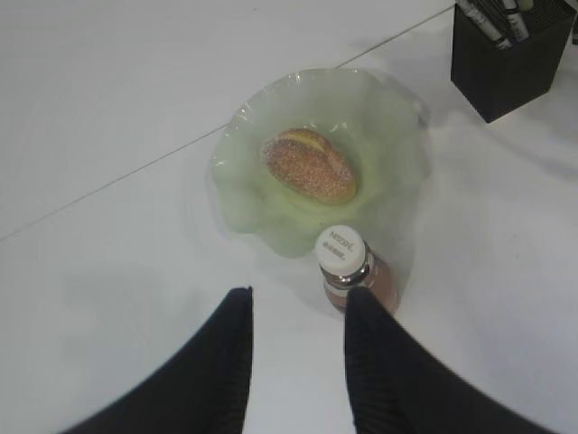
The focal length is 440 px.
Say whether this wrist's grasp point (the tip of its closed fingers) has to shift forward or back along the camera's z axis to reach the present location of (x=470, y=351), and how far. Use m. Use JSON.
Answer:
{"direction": "forward", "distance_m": 0.268}

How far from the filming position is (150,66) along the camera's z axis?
2.150 ft

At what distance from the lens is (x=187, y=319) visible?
1.569 feet

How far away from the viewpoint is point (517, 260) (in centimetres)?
40.7

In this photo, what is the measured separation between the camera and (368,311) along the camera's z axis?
102mm

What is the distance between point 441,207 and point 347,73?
0.572 ft

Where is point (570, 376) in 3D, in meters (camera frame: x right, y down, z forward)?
(0.226, 0.140, 0.361)

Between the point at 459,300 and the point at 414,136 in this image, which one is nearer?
the point at 459,300

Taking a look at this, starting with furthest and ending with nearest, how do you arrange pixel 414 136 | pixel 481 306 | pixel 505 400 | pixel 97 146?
1. pixel 97 146
2. pixel 414 136
3. pixel 481 306
4. pixel 505 400

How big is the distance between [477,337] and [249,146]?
0.983ft

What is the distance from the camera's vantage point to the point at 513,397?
366 mm

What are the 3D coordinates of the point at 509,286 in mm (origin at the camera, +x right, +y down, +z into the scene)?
(197, 75, 401)

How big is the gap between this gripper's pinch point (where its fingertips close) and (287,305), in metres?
0.339

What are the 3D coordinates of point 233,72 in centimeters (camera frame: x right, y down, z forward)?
(-7.6, -17.6, 60.3)

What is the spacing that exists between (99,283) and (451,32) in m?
0.510

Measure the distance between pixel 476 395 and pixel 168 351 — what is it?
1.460 ft

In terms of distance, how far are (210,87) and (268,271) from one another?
278 millimetres

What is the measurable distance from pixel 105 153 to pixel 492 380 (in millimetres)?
531

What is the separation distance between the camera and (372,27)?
1.857ft

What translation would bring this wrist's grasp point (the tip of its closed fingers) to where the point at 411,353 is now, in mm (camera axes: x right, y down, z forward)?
(21, -3, -35)

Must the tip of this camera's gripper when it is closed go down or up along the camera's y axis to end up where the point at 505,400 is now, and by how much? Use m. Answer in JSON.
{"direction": "down", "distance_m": 0.130}

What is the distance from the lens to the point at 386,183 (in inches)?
17.91

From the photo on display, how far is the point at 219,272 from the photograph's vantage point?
489 mm

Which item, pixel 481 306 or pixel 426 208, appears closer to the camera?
pixel 481 306

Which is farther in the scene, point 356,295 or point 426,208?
point 426,208

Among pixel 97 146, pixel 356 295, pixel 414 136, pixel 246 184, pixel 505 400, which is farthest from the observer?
pixel 97 146

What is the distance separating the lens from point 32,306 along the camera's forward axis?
21.46 inches
